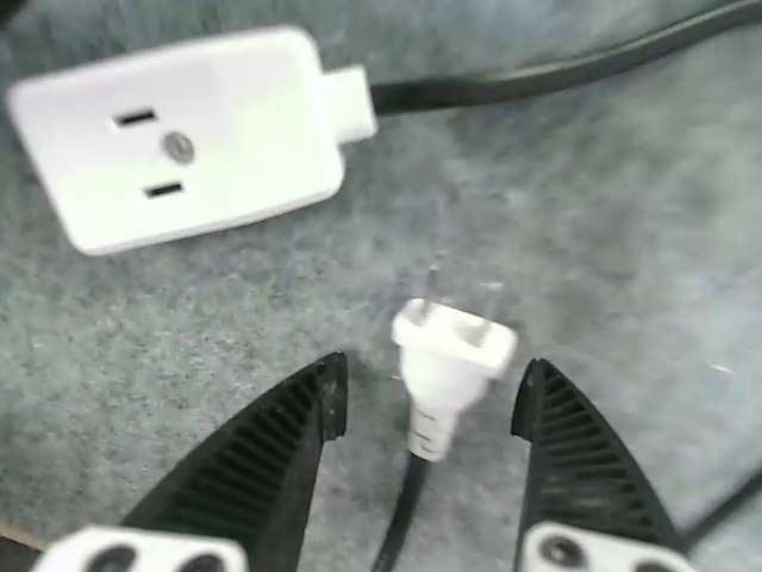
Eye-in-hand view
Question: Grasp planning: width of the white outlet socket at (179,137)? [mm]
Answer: About 29 millimeters.

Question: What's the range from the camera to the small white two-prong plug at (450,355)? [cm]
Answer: Around 11.4 centimeters.

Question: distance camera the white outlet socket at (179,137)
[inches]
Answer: It's 3.4 inches away.

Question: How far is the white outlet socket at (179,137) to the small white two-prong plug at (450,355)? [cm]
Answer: 6.6 centimeters

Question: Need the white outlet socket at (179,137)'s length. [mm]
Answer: close to 55 millimeters

